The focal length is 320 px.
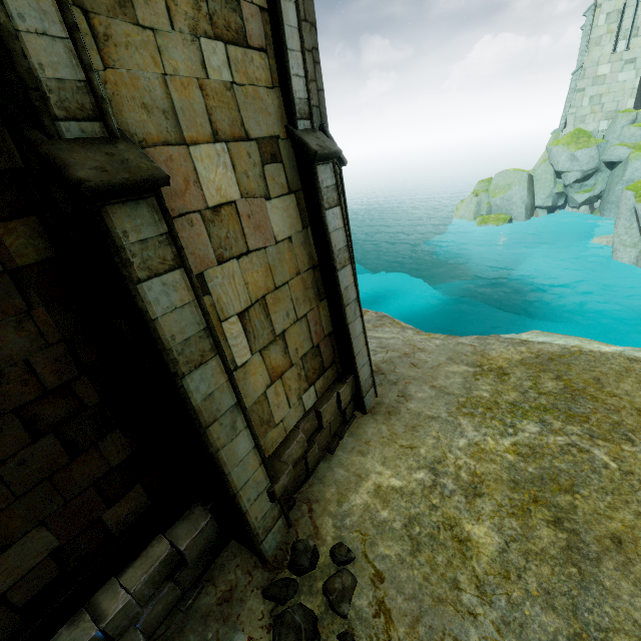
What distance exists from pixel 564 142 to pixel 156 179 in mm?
46691

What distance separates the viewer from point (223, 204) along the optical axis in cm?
454

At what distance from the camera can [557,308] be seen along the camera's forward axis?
2391 cm

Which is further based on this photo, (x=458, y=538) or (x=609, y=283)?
(x=609, y=283)

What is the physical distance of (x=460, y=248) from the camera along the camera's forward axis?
1583 inches

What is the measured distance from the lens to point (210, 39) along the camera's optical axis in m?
4.16

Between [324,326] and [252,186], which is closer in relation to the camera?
[252,186]

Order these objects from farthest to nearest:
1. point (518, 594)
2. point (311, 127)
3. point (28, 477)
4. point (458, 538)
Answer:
point (311, 127) > point (458, 538) > point (518, 594) > point (28, 477)

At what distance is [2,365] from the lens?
349cm

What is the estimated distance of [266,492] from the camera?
16.7 ft

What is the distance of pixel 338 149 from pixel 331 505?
657cm

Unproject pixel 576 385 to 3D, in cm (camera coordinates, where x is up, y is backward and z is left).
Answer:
(-160, -794, -634)

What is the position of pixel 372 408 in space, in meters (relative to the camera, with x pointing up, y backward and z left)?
(-2.18, -7.97, -1.28)

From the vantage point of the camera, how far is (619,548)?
4867mm

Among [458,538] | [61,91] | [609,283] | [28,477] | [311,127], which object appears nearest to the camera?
[61,91]

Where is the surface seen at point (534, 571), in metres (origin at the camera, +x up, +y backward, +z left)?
(-3.72, -4.75, -3.17)

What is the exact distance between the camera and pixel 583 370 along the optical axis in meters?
8.32

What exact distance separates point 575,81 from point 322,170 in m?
51.1

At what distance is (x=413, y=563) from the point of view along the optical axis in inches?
196

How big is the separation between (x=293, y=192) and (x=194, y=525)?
561 cm

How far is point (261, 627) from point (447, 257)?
42.8 metres

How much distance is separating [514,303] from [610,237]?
11.1 m
